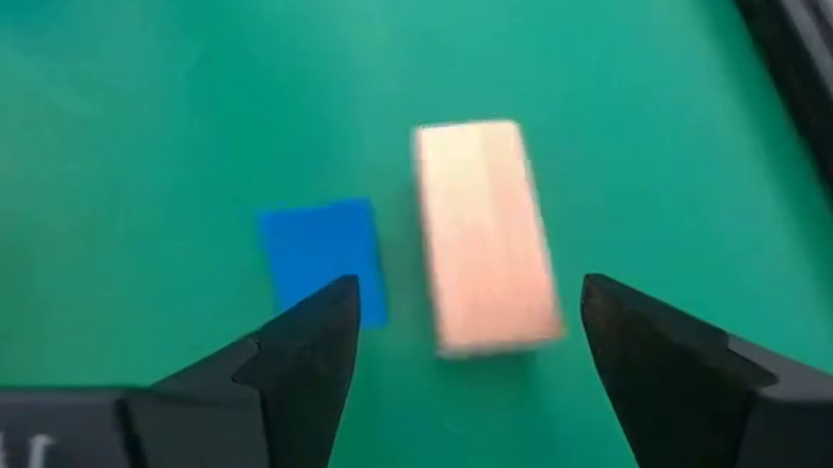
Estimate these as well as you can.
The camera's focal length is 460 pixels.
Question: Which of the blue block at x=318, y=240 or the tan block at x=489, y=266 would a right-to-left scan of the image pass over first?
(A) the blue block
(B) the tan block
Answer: (B)

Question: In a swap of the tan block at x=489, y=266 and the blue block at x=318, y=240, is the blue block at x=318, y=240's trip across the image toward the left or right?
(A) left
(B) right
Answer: (B)

